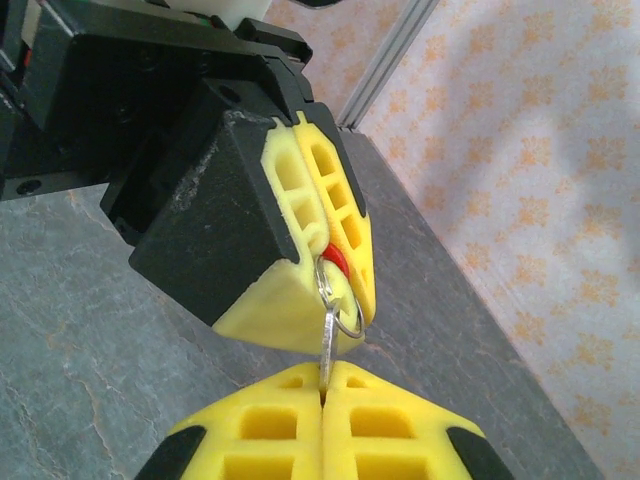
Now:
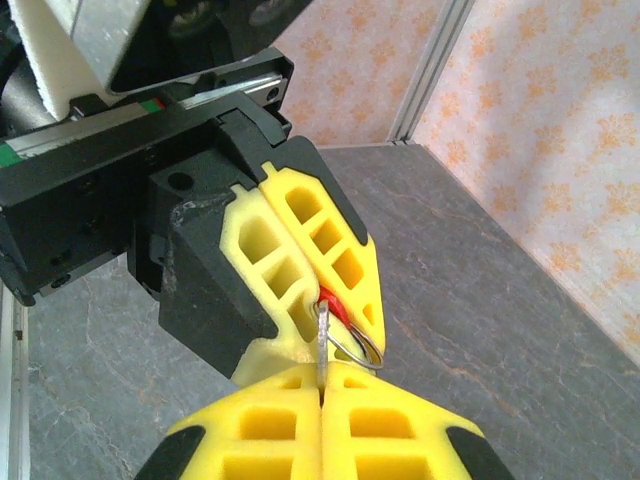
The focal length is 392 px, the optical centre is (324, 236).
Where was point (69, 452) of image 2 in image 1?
out of view
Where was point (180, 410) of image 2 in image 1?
[93, 358]
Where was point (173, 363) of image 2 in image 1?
[90, 310]
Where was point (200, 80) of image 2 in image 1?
moved
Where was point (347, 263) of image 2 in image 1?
moved
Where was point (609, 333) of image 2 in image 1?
[503, 327]
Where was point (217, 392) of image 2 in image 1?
[136, 344]
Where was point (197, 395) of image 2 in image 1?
[114, 345]
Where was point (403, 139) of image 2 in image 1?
[349, 127]
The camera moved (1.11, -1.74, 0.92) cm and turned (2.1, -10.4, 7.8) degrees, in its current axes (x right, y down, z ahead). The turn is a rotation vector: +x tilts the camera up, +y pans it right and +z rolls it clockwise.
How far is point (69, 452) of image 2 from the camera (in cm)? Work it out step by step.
In image 1: out of view, so can't triangulate
Depth by eye ≈ 32.0 cm
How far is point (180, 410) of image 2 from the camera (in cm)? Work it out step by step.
In image 1: (93, 358)
Lens distortion: small
With the camera's turn undone = (93, 358) rotated by (-2.1, 10.4, -7.8) degrees = (196, 387)
Parallax in y = 387 - 410 = -23 px
Pixels from centre = 387 - 236 = 151 px
Depth = (focal length × move down - pixels from centre × move ahead) / parallax = (392 × (-1.74) - 151 × 0.92) / (-23) = (-682.08 - 138.92) / (-23) = -821 / (-23) = 35.7 cm
